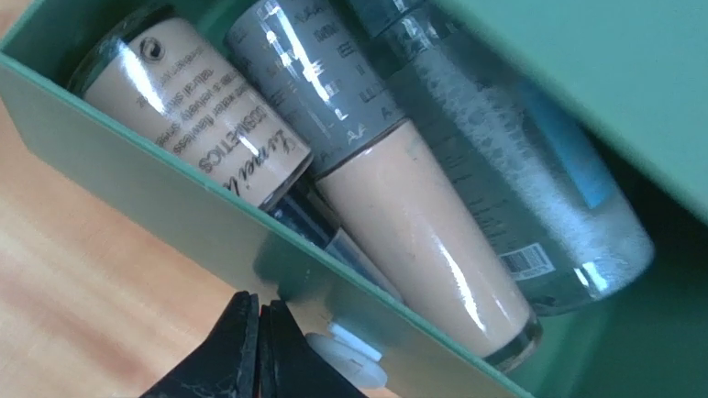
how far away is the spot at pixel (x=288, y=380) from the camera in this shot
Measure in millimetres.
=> 89 millimetres
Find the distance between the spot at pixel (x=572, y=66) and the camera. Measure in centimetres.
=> 13.5 centimetres
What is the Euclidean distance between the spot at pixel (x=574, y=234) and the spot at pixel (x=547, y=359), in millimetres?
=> 51 millimetres
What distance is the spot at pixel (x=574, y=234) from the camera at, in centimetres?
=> 18.1 centimetres
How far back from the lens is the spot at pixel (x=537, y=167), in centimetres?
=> 18.0 centimetres
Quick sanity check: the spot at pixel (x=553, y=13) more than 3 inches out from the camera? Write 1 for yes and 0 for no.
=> 1
